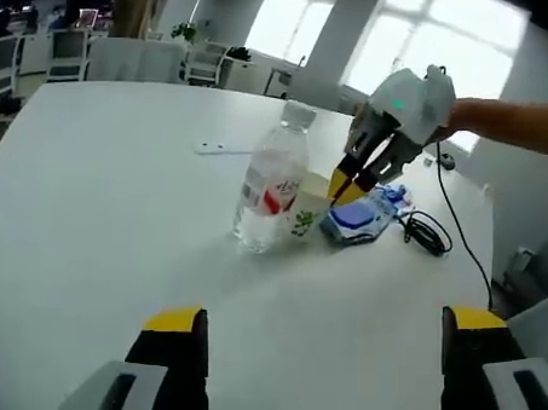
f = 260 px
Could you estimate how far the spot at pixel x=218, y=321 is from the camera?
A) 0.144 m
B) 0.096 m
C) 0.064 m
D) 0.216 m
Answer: D) 0.216 m
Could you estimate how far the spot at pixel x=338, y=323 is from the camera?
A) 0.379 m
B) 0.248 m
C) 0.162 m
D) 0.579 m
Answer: B) 0.248 m
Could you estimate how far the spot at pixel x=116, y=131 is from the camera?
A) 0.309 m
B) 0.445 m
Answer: B) 0.445 m
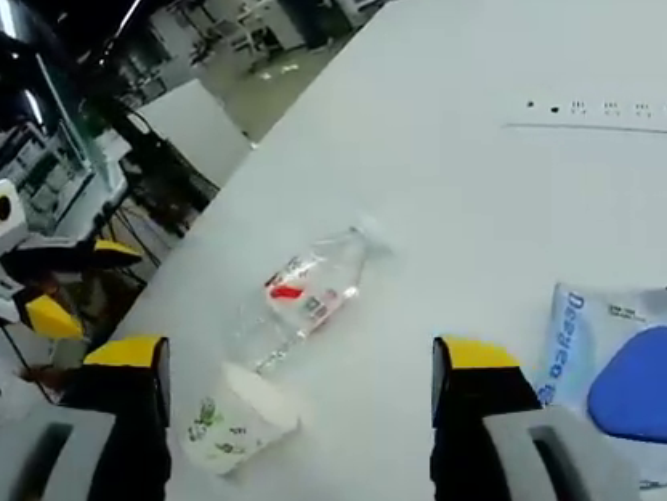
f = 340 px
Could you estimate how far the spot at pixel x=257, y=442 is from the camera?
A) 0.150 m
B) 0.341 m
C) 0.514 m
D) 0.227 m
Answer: D) 0.227 m
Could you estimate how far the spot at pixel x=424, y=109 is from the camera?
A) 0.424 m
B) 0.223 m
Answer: A) 0.424 m
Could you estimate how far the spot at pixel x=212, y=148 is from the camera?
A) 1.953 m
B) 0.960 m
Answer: A) 1.953 m
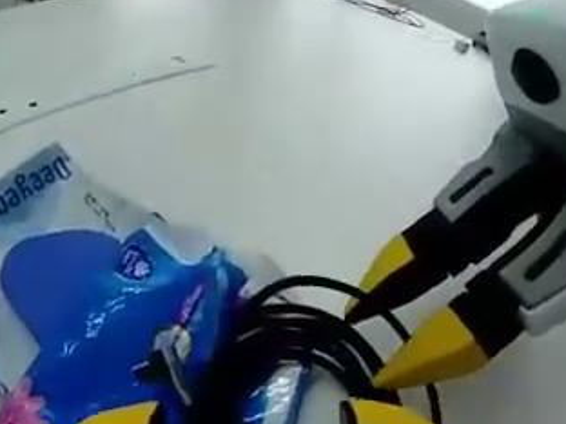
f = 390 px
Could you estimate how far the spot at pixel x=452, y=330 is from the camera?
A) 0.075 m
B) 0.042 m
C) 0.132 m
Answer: C) 0.132 m
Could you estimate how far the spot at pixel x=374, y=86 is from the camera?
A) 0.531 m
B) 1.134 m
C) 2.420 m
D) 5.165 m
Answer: A) 0.531 m
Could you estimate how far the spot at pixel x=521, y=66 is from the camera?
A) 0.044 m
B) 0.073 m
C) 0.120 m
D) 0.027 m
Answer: C) 0.120 m
